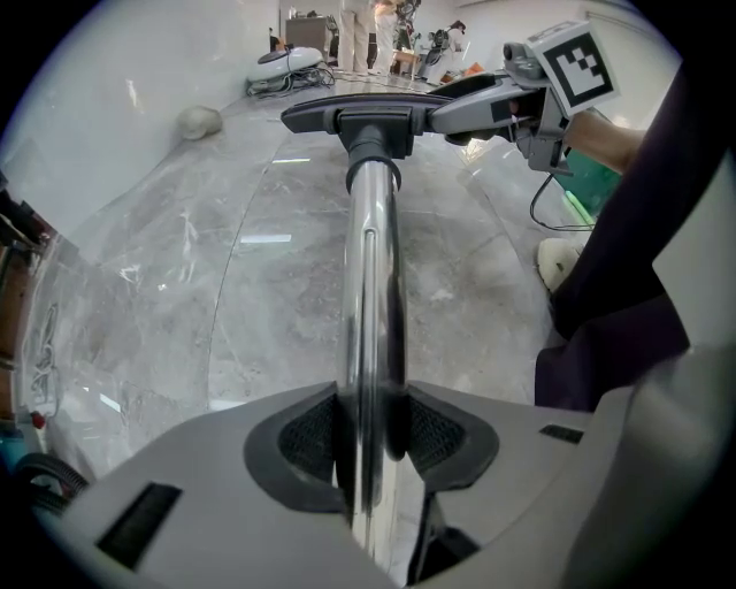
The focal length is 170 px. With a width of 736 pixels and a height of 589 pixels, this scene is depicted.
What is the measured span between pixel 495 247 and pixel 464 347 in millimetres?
172

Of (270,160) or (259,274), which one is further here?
(270,160)

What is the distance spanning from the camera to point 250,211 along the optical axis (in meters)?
0.19

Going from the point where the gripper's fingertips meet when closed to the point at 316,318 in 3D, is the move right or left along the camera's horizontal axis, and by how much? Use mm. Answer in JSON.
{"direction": "left", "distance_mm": 52}

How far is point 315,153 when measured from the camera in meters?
0.25

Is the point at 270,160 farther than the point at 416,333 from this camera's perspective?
Yes

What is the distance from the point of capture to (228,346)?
131 mm

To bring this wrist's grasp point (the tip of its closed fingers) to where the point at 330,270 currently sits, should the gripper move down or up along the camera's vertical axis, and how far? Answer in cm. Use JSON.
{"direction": "up", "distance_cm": 7.8}

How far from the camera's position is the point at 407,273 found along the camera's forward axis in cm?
18.3

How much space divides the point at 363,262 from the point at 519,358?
225 millimetres

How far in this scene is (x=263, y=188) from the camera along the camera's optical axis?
20.5cm

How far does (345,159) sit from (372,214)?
0.800ft

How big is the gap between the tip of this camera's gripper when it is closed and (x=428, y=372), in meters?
0.07

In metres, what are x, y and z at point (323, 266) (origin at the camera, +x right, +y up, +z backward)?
(-0.043, 0.029, -0.172)

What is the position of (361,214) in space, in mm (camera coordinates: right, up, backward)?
(-3, 48, -97)

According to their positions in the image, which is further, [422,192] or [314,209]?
[422,192]

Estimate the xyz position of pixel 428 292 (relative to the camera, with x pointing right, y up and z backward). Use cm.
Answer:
(6.6, 0.2, -17.8)

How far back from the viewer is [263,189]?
0.669ft

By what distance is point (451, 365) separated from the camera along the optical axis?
0.502 feet

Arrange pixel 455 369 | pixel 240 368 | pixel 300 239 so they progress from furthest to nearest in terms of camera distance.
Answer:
1. pixel 300 239
2. pixel 455 369
3. pixel 240 368

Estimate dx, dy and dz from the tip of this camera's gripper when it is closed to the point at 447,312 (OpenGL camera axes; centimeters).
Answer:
(7.8, 3.5, -6.3)

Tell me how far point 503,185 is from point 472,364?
45.2 cm

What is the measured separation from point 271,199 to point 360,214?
0.18 m

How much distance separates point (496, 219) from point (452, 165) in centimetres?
16.3

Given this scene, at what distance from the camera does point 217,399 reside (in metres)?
0.11

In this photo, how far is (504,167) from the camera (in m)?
0.39

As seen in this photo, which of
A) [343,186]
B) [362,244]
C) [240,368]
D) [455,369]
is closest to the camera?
[362,244]
